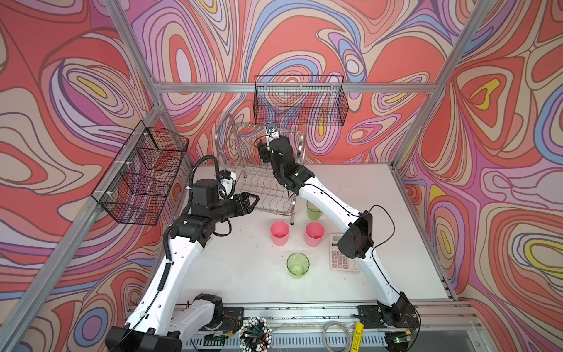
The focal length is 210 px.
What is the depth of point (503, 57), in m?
0.66
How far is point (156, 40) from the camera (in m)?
0.80
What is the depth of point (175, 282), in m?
0.43
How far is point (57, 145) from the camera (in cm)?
53.2
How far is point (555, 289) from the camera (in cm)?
53.2
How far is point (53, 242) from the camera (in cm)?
52.9
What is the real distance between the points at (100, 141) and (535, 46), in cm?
126.5
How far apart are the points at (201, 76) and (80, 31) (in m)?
0.38
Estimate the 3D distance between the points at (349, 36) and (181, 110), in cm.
78.7
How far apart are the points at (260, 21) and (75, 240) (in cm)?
89.1
